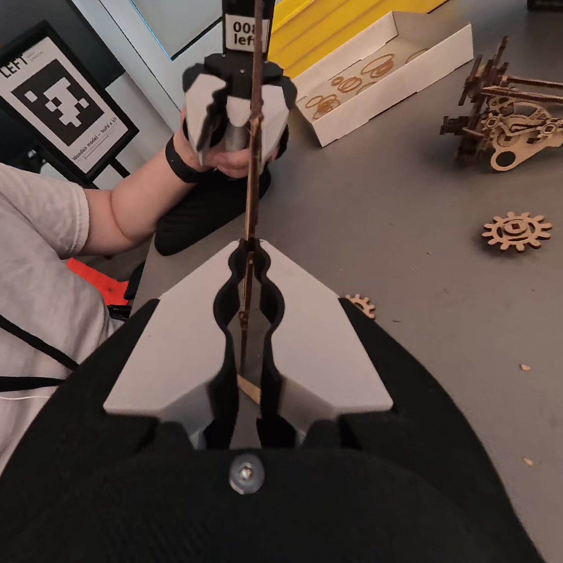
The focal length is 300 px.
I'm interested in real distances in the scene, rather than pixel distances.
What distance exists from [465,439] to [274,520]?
0.135 ft

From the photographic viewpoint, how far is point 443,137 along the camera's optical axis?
27.0 centimetres

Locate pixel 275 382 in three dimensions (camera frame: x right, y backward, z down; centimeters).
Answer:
(-0.2, -7.3, 2.3)

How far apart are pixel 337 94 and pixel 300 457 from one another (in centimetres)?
47.8

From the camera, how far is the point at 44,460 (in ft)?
0.174

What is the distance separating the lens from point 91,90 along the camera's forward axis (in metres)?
0.734

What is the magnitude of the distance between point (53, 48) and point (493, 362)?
1038 millimetres

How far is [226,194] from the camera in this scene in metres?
0.372

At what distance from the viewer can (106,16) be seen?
6.590 feet

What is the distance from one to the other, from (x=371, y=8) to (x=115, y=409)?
1.829ft

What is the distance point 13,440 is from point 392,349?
319 millimetres

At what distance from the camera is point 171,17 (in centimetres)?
214.0

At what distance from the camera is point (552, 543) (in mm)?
123

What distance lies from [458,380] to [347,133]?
0.290m

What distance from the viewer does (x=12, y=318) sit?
0.868 ft

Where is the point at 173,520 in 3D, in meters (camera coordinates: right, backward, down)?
(-0.017, -0.046, 0.035)

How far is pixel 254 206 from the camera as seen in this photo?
0.458 ft

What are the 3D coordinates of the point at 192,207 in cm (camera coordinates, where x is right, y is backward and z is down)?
(-12.6, -39.7, -10.4)
